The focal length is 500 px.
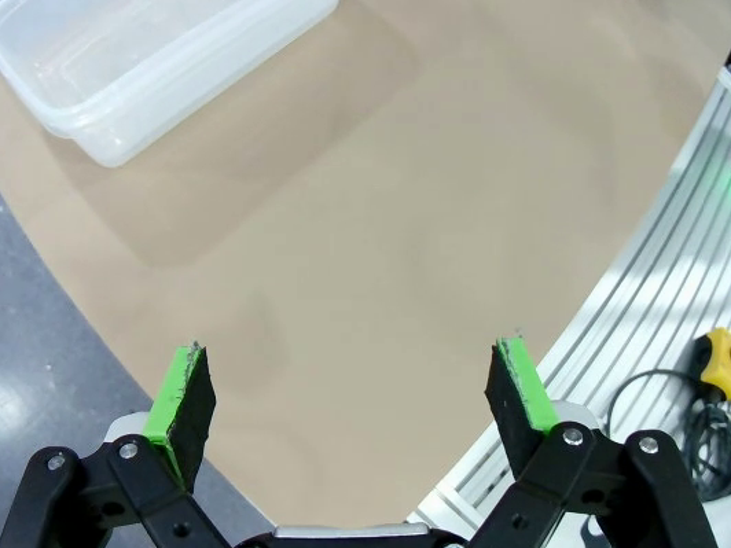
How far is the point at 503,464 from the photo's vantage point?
532 mm

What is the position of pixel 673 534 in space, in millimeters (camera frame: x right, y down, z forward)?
(55, 46, 68)

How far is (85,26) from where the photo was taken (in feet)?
1.33

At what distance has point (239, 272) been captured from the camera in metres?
0.39

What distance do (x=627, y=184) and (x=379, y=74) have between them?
11.25 inches

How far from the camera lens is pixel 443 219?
1.417ft

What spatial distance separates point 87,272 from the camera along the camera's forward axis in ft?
1.21

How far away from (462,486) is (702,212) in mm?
577

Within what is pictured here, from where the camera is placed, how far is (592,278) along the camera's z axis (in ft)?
1.45

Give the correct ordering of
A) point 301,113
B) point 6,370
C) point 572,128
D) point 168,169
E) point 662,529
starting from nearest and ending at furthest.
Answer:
point 662,529 → point 168,169 → point 301,113 → point 572,128 → point 6,370

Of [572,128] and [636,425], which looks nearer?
[572,128]

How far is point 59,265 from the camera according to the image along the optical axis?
36.5 cm

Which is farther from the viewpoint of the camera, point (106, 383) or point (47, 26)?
point (106, 383)

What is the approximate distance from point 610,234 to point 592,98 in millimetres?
167

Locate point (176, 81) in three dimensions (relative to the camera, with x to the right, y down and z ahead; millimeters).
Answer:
(-142, -145, 340)

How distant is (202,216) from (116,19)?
24.4 cm

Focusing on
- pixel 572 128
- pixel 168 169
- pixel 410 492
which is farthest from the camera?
pixel 572 128

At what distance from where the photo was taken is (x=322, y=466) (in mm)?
362

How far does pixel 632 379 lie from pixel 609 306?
0.335 feet

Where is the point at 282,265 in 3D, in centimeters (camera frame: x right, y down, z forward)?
(-6.7, -0.7, 39.7)

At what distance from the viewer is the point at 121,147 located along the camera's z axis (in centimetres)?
36.3

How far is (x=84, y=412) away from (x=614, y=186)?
1269mm

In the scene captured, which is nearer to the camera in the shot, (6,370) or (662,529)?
(662,529)
